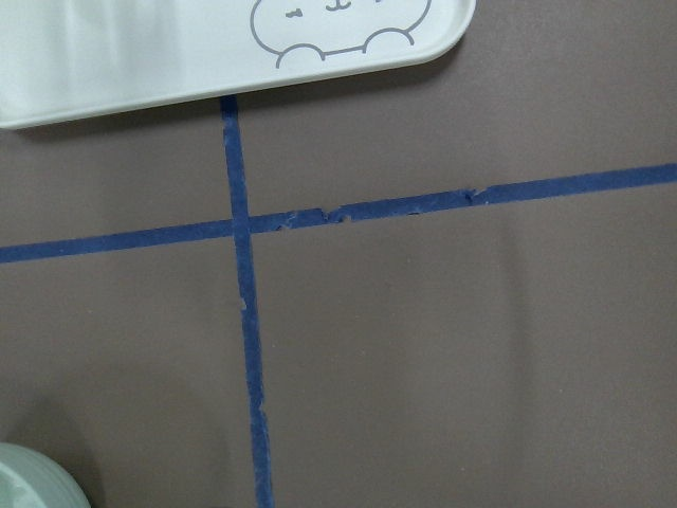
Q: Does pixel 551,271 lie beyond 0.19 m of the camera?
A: yes
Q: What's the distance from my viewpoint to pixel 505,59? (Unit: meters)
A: 0.269 m
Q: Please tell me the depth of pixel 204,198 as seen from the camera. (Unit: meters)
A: 0.289 m
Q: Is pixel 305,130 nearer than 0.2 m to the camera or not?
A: no
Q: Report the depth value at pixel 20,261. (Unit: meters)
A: 0.304 m
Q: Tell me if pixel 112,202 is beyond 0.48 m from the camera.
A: no
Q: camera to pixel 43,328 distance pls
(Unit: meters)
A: 0.300 m
